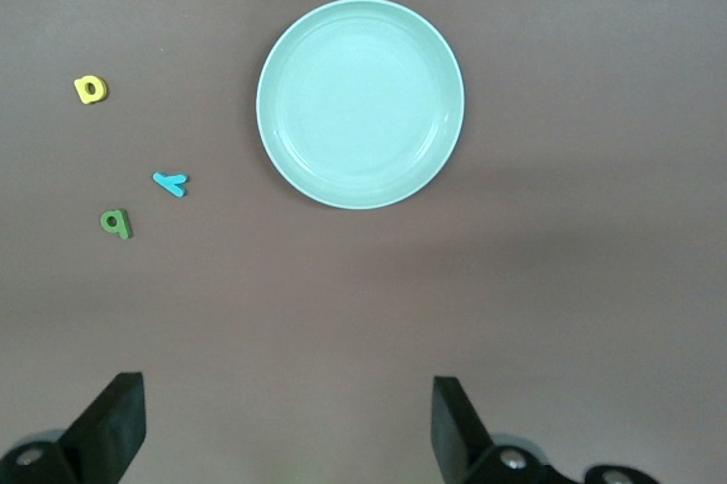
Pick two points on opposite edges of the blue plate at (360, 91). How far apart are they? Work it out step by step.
Actual size ≈ 19.7 cm
Edges: (257, 103), (462, 103)
Size in pixels = 462 - 257 = 205 px
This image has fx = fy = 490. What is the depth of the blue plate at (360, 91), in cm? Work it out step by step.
Depth = focal length × actual size / size in pixels = 490 × 19.7 / 205 = 47.1 cm
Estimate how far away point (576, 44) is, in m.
0.48
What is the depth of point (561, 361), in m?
0.58
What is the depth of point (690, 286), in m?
0.56
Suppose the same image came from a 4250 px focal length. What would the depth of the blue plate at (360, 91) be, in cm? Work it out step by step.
Depth = focal length × actual size / size in pixels = 4250 × 19.7 / 205 = 408.4 cm
